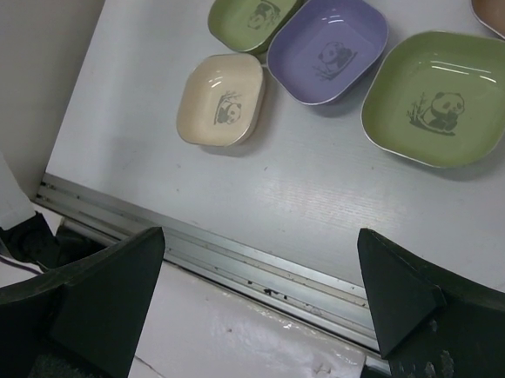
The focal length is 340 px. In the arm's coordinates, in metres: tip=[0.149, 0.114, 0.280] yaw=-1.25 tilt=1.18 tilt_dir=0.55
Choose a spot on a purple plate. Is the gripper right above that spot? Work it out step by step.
Purple plate: at (335, 37)
Going straight down, the gripper lands at: (386, 261)
Gap right in the image ≈ -0.043 m
Gap up in the image ≈ 0.300 m
Image right, in the arm's axes = (cos(yaw), sin(yaw)) = (cos(-1.25), sin(-1.25)) = (0.315, -0.949)
Image up, in the arm's axes = (-sin(yaw), cos(yaw)) = (0.949, 0.315)
Move = gap right × image right + gap up × image up = -0.043 × (0.315, -0.949) + 0.300 × (0.949, 0.315) = (0.271, 0.135) m
New position = tip + move = (0.149, 0.114) + (0.271, 0.135) = (0.420, 0.249) m
Length of the move = √(0.271² + 0.135²) = 0.303 m
Lined up (within 0.02 m)? 0.303 ≥ 0.02, so no
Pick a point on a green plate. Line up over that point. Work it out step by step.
Green plate: at (447, 90)
Going straight down, the gripper lands at: (386, 261)
Gap right in the image ≈ 0.082 m
Gap up in the image ≈ 0.187 m
Image right, in the arm's axes = (cos(yaw), sin(yaw)) = (cos(-1.25), sin(-1.25)) = (0.315, -0.949)
Image up, in the arm's axes = (-sin(yaw), cos(yaw)) = (0.949, 0.315)
Move = gap right × image right + gap up × image up = 0.082 × (0.315, -0.949) + 0.187 × (0.949, 0.315) = (0.203, -0.019) m
New position = tip + move = (0.149, 0.114) + (0.203, -0.019) = (0.352, 0.095) m
Length of the move = √(0.203² + (-0.019)²) = 0.204 m
Lined up already (within 0.02 m)? 0.204 ≥ 0.02, so no
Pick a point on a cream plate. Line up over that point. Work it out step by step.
Cream plate: at (225, 88)
Going straight down, the gripper lands at: (386, 261)
Gap right in the image ≈ -0.224 m
Gap up in the image ≈ 0.273 m
Image right, in the arm's axes = (cos(yaw), sin(yaw)) = (cos(-1.25), sin(-1.25)) = (0.315, -0.949)
Image up, in the arm's axes = (-sin(yaw), cos(yaw)) = (0.949, 0.315)
Move = gap right × image right + gap up × image up = -0.224 × (0.315, -0.949) + 0.273 × (0.949, 0.315) = (0.189, 0.299) m
New position = tip + move = (0.149, 0.114) + (0.189, 0.299) = (0.338, 0.413) m
Length of the move = √(0.189² + 0.299²) = 0.354 m
Lined up already (within 0.02 m)? 0.354 ≥ 0.02, so no
